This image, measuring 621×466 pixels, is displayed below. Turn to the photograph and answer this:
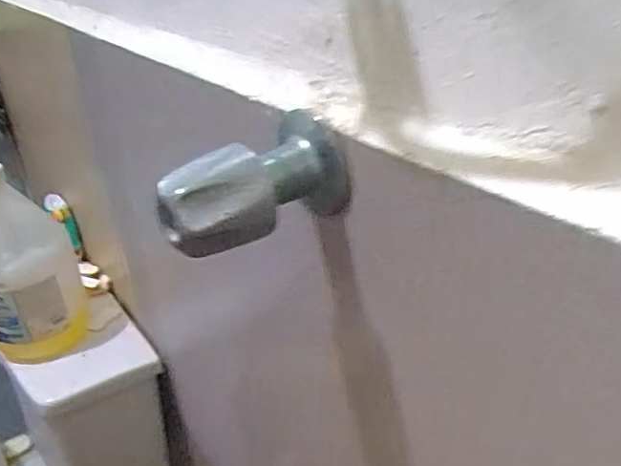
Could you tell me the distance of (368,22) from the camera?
0.334 m

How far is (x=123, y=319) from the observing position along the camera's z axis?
0.955 m

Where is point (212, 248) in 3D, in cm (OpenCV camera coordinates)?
(-5.5, 0.9, 33.5)

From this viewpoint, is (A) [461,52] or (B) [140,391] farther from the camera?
(B) [140,391]

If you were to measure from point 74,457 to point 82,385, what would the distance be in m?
0.166

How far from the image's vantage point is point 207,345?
32.98 inches

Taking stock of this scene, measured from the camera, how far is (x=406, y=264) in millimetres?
349

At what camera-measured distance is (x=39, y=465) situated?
42.44 inches

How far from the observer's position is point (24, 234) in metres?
0.792

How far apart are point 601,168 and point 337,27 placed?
0.567 feet

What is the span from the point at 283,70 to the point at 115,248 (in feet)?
2.627

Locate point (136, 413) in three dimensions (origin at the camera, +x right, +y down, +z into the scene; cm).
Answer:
(-26.9, 27.8, 90.2)

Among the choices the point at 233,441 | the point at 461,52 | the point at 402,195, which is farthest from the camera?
the point at 233,441

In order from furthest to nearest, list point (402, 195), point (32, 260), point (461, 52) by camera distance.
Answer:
point (32, 260) > point (402, 195) > point (461, 52)

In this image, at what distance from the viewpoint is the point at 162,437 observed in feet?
2.984

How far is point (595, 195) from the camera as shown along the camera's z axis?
0.250 m

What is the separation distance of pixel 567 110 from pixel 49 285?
738mm

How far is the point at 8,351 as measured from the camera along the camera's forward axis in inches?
33.34

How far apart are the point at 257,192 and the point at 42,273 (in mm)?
583

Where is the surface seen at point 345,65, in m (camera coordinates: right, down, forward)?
(0.020, -0.099, 0.356)

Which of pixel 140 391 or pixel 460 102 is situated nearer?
pixel 460 102

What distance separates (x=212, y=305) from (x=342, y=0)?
54.0 centimetres

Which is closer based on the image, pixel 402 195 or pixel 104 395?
pixel 402 195
